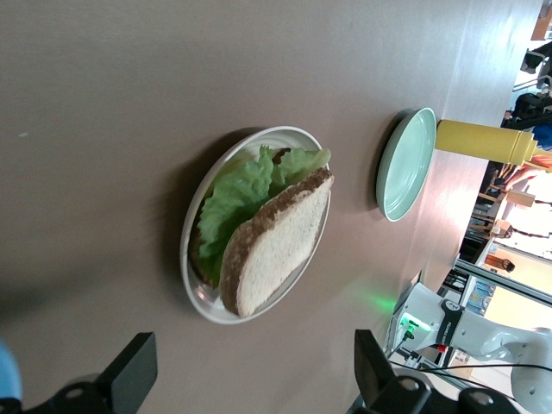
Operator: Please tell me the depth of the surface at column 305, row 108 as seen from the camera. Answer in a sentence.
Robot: The scene depth at the surface at column 305, row 108 is 34.6 centimeters.
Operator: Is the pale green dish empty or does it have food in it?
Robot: It is empty
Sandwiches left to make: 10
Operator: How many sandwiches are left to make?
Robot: There are 10 sandwiches left to make.
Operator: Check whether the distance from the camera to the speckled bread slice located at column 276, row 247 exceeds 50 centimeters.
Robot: No.
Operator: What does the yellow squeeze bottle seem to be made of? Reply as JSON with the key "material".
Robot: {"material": "plastic"}
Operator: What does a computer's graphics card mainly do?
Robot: Renders images for display
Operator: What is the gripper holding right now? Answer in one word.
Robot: Nothing
